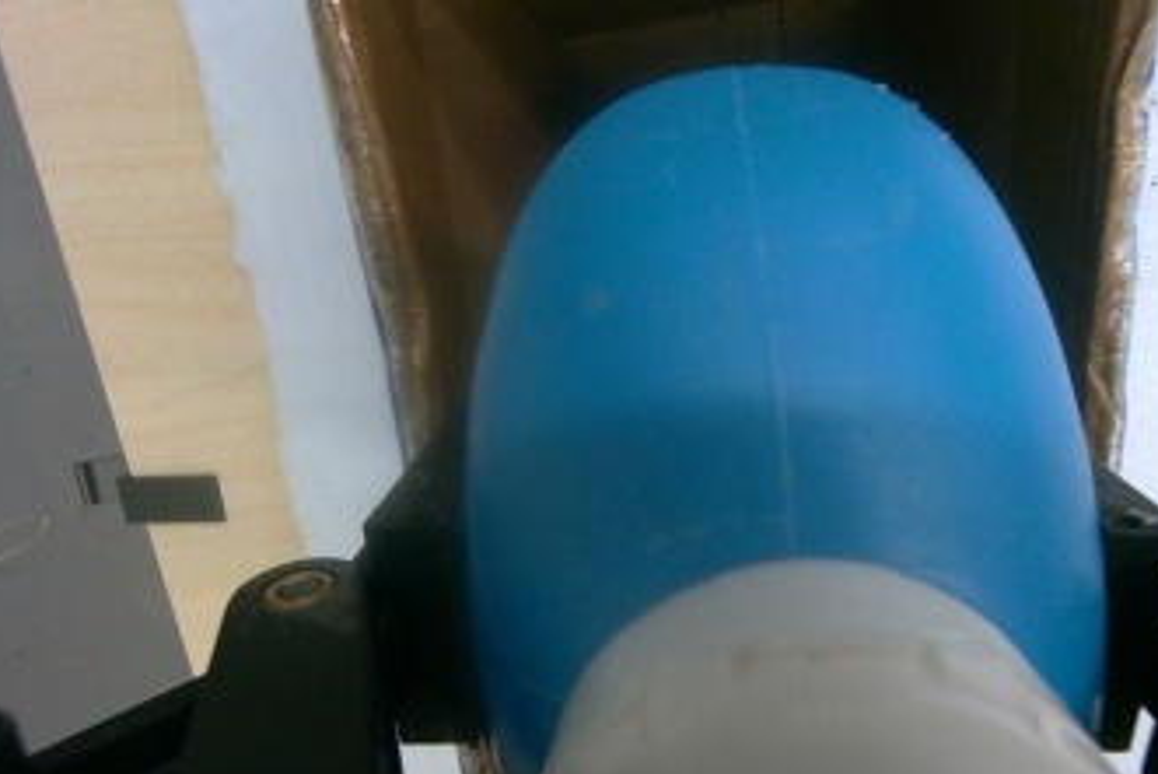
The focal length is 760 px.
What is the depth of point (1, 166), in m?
0.94
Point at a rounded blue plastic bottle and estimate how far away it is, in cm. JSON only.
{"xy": [771, 376], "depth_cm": 6.8}
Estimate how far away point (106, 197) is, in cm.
28.6
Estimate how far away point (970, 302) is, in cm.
7.3
